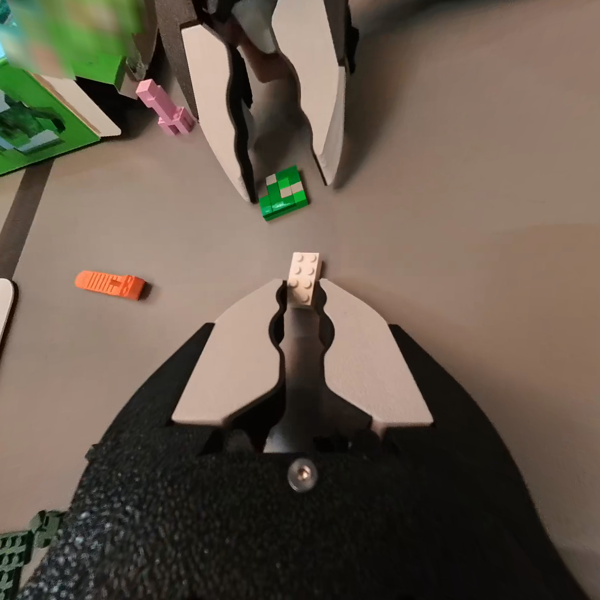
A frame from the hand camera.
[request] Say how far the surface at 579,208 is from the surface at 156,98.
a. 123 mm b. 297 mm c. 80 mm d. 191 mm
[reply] b.
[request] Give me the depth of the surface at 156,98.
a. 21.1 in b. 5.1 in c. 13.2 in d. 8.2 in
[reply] d.
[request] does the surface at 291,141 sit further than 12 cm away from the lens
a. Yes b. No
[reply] a.
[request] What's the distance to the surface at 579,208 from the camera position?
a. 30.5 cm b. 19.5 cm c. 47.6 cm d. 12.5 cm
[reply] d.
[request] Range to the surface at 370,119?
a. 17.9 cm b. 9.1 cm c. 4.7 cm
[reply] a.
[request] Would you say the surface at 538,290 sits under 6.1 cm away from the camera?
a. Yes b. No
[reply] b.
